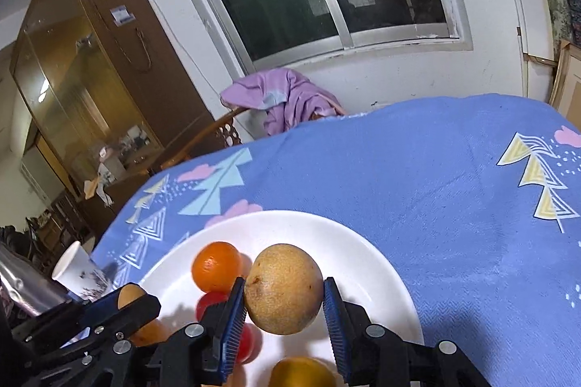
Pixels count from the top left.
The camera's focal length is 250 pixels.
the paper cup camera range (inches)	9
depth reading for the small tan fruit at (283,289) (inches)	4
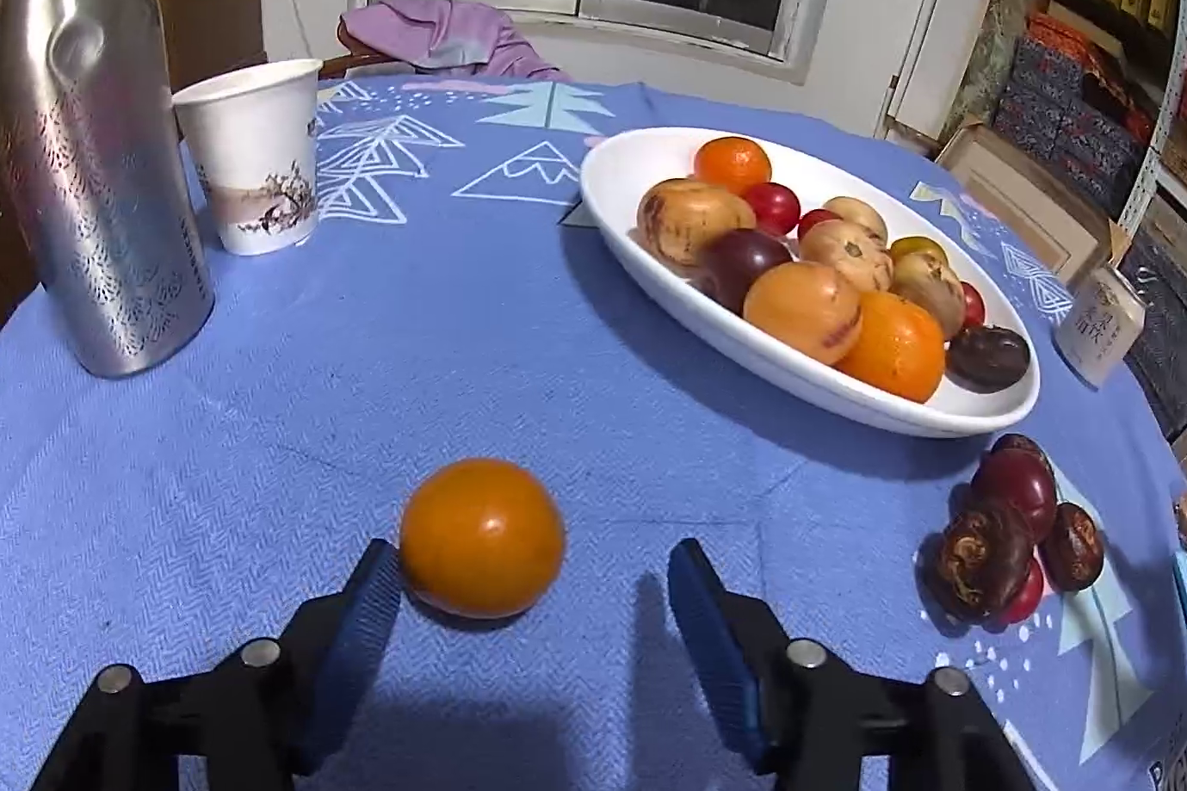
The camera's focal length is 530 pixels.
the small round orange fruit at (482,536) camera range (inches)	4
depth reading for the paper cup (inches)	7
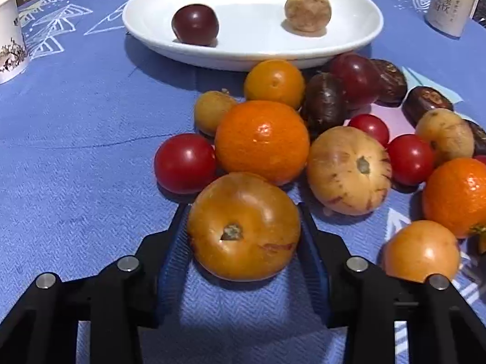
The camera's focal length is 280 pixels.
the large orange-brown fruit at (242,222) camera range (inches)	4
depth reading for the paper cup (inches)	8
